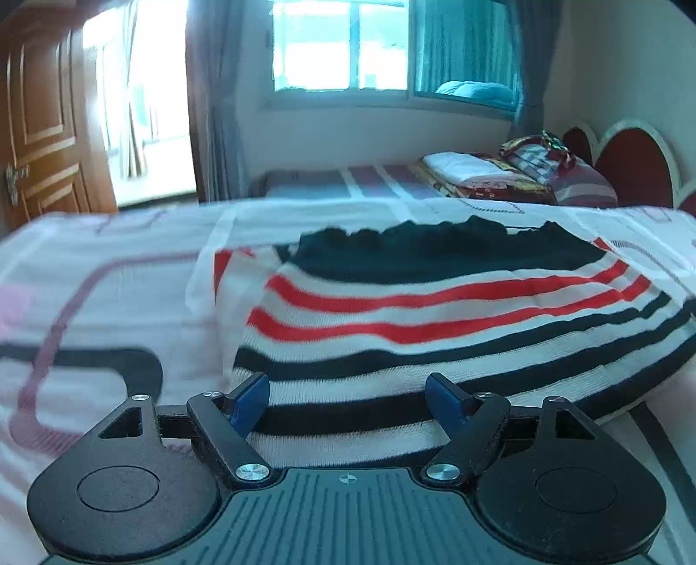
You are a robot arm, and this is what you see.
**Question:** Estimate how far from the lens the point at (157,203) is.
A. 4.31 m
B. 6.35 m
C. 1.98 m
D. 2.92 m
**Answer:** D. 2.92 m

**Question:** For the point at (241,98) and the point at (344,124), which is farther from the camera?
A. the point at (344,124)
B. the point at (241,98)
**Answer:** A. the point at (344,124)

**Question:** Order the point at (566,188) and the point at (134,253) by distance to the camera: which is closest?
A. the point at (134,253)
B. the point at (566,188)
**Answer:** A. the point at (134,253)

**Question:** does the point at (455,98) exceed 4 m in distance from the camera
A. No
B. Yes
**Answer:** A. No

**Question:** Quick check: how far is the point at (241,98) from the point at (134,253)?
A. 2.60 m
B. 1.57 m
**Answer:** B. 1.57 m

